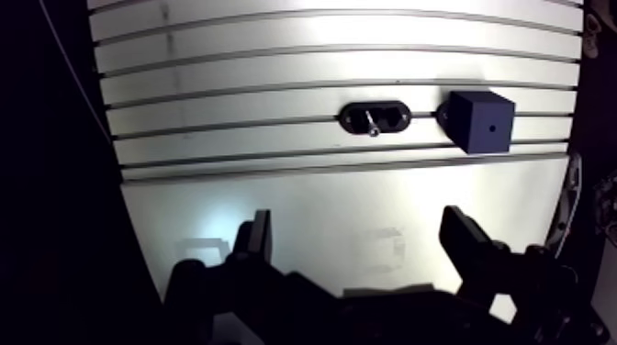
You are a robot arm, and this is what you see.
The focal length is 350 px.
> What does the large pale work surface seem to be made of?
Silvery metal, perhaps aluminium
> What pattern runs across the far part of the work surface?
Long, dark, roughly parallel grooves run from side to side across it.
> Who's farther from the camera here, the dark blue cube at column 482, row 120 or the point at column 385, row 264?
the point at column 385, row 264
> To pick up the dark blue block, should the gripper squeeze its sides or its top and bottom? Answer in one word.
Sides
